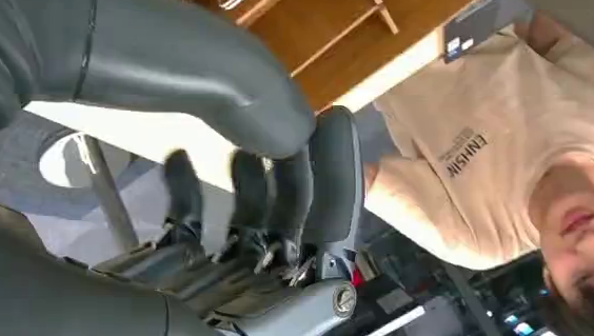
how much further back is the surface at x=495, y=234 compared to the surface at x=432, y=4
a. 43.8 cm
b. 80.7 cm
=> a. 43.8 cm
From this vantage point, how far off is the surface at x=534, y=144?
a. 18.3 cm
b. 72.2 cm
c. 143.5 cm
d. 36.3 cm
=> b. 72.2 cm
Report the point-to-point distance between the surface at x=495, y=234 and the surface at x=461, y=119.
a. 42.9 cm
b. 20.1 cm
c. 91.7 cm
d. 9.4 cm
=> b. 20.1 cm
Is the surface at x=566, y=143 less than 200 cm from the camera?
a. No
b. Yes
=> b. Yes
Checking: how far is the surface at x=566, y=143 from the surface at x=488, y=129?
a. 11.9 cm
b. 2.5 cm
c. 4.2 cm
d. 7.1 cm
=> a. 11.9 cm
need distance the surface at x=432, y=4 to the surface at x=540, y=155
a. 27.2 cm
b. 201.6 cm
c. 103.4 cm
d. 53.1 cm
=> d. 53.1 cm
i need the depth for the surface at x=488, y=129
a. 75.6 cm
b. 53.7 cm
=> a. 75.6 cm
